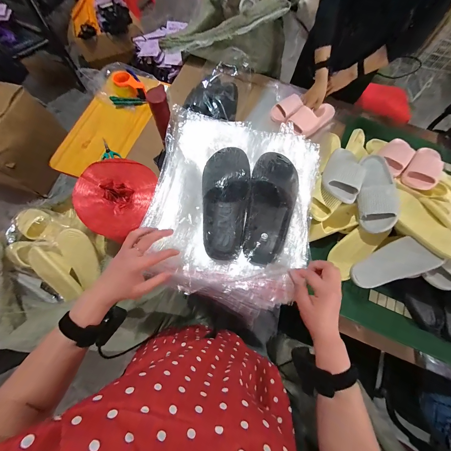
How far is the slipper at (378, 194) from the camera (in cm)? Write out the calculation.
Edge pixels: (371, 155), (380, 233)
Actual size parallel to the image plane ≈ 25.4 cm
Size in pixels = √((380 - 371)² + (233 - 155)²) = 79 px
Focal length ≈ 210 px
Depth = focal length · actual size / size in pixels = 210 · 25.4 / 79 = 67.5 cm
